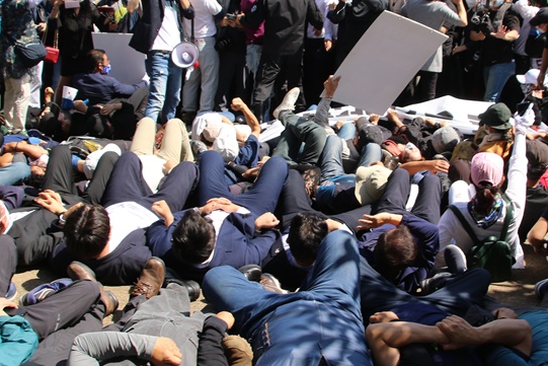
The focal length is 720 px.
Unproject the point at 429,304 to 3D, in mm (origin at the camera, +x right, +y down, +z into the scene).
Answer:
(847, 659, 3924)

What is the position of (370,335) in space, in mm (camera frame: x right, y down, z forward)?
(479, 749, 3623)

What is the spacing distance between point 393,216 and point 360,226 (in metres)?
0.24

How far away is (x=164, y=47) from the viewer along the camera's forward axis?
26.1 ft

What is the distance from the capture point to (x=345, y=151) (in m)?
6.52

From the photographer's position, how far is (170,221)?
5.21 metres

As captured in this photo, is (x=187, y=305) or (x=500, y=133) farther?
(x=500, y=133)

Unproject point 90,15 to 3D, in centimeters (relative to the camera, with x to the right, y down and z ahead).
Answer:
(-211, -194, 856)

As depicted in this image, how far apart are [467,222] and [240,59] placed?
4.57 meters

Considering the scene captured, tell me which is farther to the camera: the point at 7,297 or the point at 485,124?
the point at 485,124

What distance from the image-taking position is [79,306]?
4222 mm

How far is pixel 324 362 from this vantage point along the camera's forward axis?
328 centimetres

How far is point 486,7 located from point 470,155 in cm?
392

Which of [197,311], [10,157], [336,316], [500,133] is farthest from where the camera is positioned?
[10,157]

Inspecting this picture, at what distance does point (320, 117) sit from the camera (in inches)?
264

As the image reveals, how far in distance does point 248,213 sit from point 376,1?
3.84 metres

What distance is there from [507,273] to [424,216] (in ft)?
2.29

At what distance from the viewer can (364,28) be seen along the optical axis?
27.1 feet

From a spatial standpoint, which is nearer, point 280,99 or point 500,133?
point 500,133

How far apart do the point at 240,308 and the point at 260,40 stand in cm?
482

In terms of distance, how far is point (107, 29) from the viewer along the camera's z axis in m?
9.99

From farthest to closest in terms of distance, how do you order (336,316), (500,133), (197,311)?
(500,133), (197,311), (336,316)

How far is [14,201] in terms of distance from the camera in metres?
5.81
